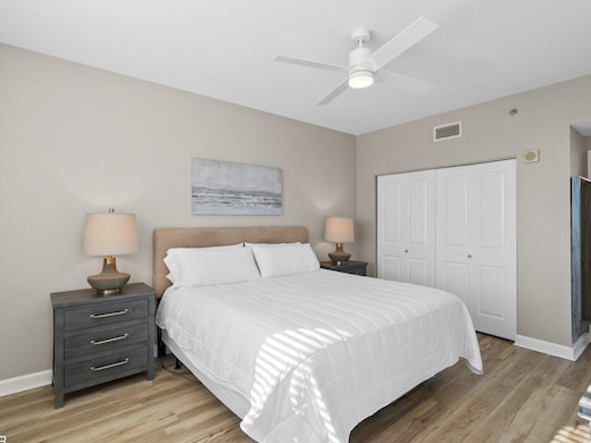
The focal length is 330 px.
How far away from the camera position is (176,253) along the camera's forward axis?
300cm

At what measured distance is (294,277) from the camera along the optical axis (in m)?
3.35

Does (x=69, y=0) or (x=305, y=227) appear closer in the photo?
(x=69, y=0)

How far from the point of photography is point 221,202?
361cm

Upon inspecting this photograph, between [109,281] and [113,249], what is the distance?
25 cm

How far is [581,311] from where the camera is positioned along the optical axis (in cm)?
339

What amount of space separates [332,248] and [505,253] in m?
2.09

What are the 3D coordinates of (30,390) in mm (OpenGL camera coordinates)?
(-2068, -1314, -2489)

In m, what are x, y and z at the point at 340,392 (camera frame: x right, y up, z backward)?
(0.23, -0.87, -1.66)

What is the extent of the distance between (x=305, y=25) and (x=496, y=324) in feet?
11.8

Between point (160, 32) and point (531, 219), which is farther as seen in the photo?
point (531, 219)

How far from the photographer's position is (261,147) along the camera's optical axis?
3.97 m

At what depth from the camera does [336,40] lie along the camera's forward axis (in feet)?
7.89

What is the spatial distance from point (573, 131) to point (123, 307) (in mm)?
4439

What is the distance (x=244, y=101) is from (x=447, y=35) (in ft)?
6.88

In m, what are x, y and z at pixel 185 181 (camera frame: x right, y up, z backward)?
(-1.15, 0.42, -3.37)

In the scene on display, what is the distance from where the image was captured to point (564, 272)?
3.20 metres

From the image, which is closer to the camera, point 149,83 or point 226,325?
point 226,325

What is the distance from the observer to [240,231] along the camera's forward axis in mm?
3698

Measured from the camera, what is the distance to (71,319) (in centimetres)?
229

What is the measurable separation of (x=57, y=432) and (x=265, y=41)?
2977mm

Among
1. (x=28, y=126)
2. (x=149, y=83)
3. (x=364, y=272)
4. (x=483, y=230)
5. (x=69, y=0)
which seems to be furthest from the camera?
(x=364, y=272)

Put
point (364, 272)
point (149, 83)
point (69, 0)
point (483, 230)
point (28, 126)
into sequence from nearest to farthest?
point (69, 0) → point (28, 126) → point (149, 83) → point (483, 230) → point (364, 272)
